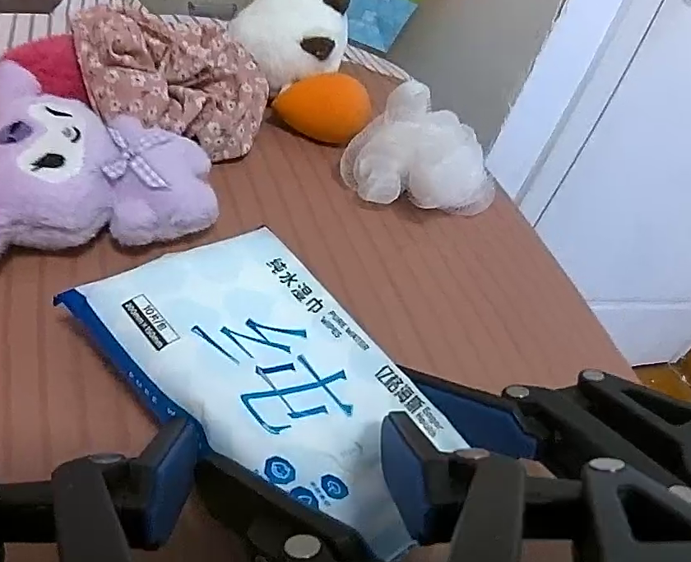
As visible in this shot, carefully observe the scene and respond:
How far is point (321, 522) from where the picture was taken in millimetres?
122

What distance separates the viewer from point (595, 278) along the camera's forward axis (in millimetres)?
1040

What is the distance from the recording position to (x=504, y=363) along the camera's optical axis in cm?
26.6

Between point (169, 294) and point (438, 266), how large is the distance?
14.9cm

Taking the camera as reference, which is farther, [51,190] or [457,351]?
[457,351]

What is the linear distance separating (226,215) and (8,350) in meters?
0.12

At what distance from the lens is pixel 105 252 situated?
231mm

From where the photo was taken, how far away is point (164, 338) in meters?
0.18

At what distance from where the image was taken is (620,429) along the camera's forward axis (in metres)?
0.16

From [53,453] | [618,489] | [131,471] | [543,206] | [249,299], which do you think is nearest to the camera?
[618,489]

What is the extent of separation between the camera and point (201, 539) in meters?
0.16

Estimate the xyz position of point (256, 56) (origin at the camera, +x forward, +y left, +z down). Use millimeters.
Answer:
(331, 49, -128)

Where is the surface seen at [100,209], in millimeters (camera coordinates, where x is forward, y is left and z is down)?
(218, 92, -27)

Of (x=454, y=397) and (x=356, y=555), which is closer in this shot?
(x=356, y=555)

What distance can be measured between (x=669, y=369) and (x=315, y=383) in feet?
5.08

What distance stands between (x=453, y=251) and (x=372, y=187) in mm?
54

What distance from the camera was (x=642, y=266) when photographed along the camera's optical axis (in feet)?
3.50

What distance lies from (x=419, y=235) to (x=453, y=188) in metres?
0.03

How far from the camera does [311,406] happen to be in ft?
0.57

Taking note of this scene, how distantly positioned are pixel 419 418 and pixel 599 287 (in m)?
1.00

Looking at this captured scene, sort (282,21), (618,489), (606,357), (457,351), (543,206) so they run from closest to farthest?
1. (618,489)
2. (457,351)
3. (606,357)
4. (282,21)
5. (543,206)

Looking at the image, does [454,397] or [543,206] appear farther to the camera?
[543,206]

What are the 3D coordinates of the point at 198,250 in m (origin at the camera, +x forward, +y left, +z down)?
(0.209, 0.051, -0.011)
